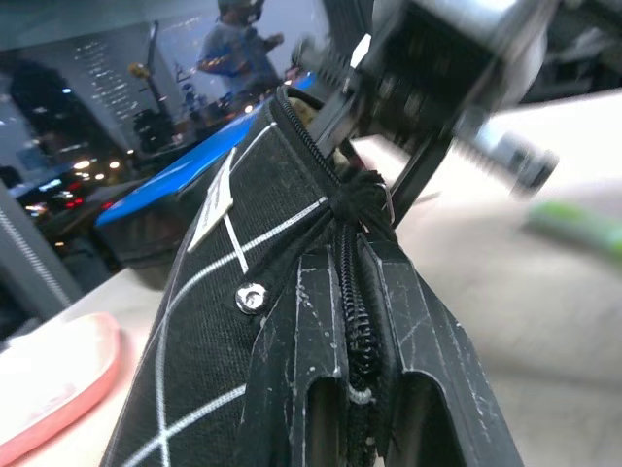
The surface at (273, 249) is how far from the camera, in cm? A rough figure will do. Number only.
10
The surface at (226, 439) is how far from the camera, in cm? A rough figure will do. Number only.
8
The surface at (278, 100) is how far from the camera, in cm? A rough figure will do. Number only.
13
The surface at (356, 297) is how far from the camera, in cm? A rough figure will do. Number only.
7
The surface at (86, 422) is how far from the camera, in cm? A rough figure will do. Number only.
30
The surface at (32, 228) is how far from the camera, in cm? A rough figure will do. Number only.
70
